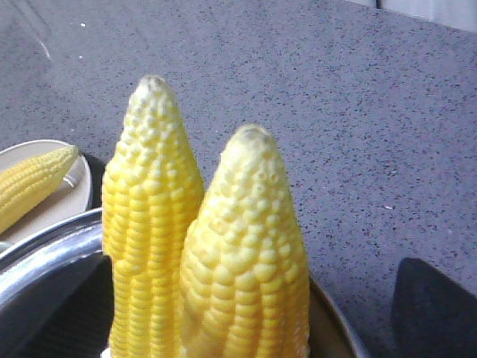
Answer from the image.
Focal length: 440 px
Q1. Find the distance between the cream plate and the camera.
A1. 436 mm

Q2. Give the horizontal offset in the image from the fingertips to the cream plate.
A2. 178 mm left

